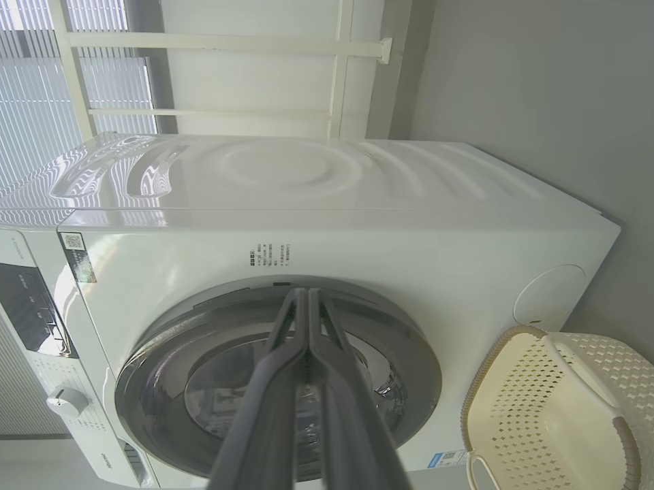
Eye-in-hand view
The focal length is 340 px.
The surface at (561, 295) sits 51 cm from the camera.
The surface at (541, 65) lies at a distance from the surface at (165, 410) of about 86 cm.
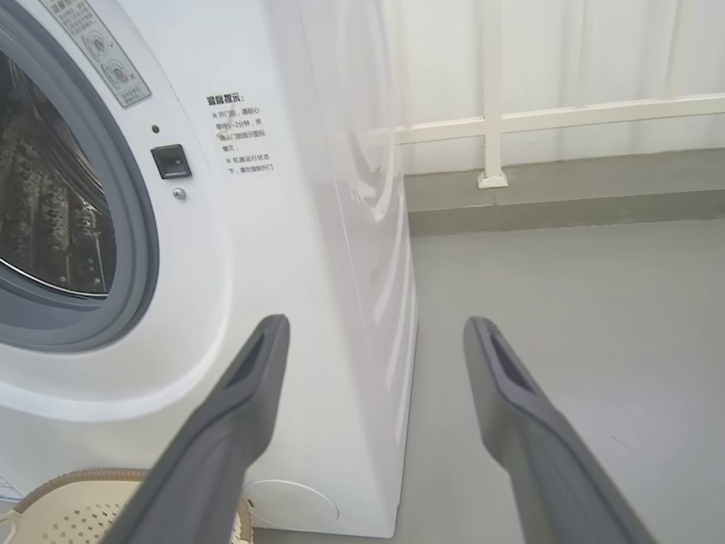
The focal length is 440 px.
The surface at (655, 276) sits 88 cm from the camera.
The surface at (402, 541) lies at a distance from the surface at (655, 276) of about 72 cm.
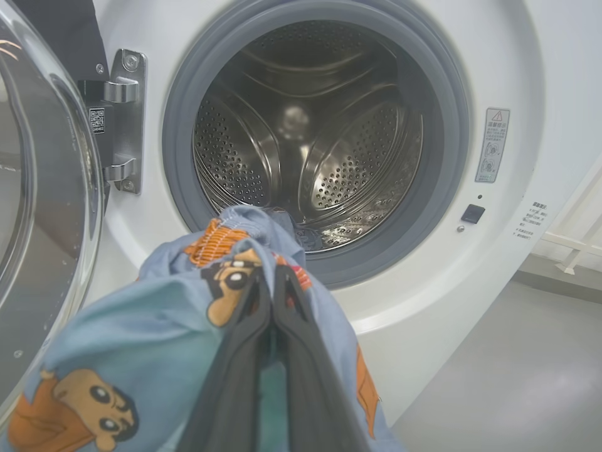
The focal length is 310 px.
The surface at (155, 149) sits 32 cm from the camera.
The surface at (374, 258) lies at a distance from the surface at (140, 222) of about 30 cm.
